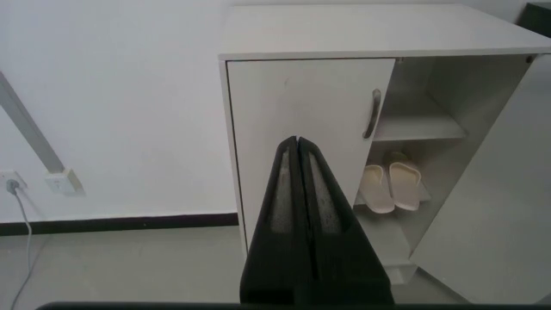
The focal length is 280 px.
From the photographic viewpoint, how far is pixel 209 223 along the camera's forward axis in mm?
1083

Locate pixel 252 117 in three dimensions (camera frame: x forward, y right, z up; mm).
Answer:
(450, -34, 63)

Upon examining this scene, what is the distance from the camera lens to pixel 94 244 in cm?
104.4

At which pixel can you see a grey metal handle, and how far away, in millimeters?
(373, 114), 462 millimeters

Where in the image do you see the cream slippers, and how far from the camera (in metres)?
(392, 186), 0.764 metres

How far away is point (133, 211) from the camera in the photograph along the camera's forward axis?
1.027 meters

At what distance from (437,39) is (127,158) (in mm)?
838

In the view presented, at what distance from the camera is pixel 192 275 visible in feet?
3.163

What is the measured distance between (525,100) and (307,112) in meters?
0.370

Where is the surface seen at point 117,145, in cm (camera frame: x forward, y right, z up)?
(83.1, -45.9, 3.3)

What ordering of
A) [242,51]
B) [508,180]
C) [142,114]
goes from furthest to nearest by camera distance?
[142,114], [508,180], [242,51]

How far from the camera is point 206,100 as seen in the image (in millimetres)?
750

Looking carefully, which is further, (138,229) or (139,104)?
(138,229)

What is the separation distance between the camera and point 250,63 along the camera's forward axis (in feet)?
1.286

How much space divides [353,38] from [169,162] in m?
0.667

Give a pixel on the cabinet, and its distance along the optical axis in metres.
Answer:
[300,95], 0.433 metres

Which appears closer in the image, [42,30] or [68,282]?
[42,30]

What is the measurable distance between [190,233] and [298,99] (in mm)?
820

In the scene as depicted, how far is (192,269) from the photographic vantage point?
979mm

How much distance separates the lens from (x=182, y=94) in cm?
73.5
